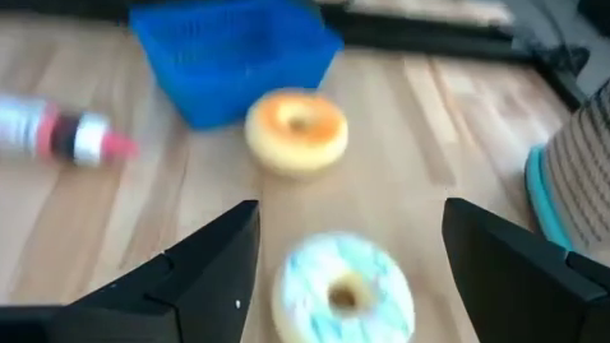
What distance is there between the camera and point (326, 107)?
0.343 meters

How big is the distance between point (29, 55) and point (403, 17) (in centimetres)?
41.0

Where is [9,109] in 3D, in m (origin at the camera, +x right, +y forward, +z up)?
(-0.200, 0.285, 0.043)

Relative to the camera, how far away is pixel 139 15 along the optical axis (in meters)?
0.347

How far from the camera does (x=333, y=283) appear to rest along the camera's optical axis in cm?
24.2

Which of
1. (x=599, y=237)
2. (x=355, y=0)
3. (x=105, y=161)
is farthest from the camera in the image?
(x=355, y=0)

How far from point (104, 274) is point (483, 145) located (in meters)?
0.331

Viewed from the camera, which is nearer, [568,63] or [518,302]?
[518,302]

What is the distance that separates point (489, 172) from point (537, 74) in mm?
226

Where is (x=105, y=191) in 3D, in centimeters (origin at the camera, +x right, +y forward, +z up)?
(-13.7, 29.1, -1.4)

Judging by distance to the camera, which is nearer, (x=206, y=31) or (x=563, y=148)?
(x=563, y=148)

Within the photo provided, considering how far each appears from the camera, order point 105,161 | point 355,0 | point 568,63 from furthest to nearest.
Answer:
point 355,0
point 568,63
point 105,161

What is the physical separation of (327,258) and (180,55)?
0.794 feet

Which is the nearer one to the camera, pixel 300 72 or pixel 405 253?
pixel 405 253

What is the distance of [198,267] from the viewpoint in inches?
2.77

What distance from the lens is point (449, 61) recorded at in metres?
0.492

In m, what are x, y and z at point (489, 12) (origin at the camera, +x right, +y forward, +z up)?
(0.271, 0.587, 0.234)

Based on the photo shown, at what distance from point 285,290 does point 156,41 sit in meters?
0.225

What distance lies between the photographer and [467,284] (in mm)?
93

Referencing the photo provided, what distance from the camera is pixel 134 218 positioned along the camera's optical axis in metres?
0.280

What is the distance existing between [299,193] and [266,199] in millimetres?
26

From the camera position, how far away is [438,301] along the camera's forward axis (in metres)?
0.271

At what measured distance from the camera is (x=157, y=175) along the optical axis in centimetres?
30.8
